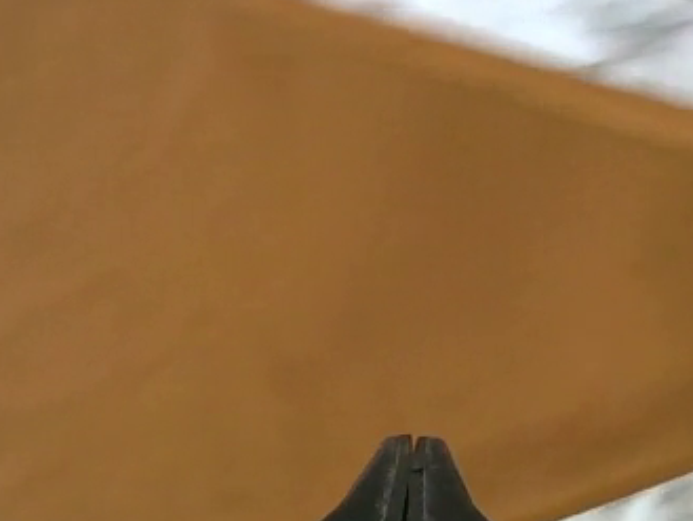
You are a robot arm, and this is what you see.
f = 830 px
What's the depth of the point at 403,368 in this frame (centimetres)? Answer: 27.7
Roughly how far is the point at 268,159 from the point at 654,429 in the actual scene (centimetres)? Answer: 15.9
camera to the point at 654,429 longer than camera to the point at 196,490? Yes or no? Answer: no
Am I right that the point at 268,159 is closer to the camera than the point at 538,201, or not? Yes or no? Answer: no
Depth of the point at 546,486 from the viewer (centimetres)? Answer: 25.6
I want to know how far the point at 498,13 is from the camera. Answer in centimetres. Answer: 26.8
how far the point at 538,201 from the point at 546,486
Answer in centimetres. Answer: 9.1
Estimate how far the point at 403,368 lies from the point at 498,13 in the physical scene. Answer in centimetres. Answer: 11.8
